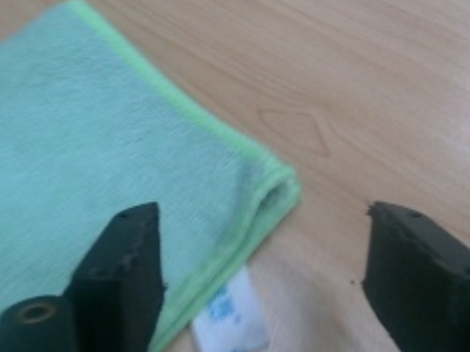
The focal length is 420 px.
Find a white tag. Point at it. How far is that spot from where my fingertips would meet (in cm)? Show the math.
Where the fingertips would meet: at (261, 241), depth ≈ 11.2 cm
White tag: at (232, 320), depth ≈ 12.4 cm
Ahead = object depth − fingertip depth = 12.4 − 11.2 = 1.2 cm
Right of the fingertips ≈ -0.8 cm
Down from the fingertips ≈ 2.4 cm
Straight-line distance = √(ahead² + right² + down²) = √(1.2² + (-0.8)² + 2.4²) = 2.8 cm
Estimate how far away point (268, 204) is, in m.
0.141
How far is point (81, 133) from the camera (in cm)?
15.4
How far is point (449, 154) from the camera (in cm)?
15.4
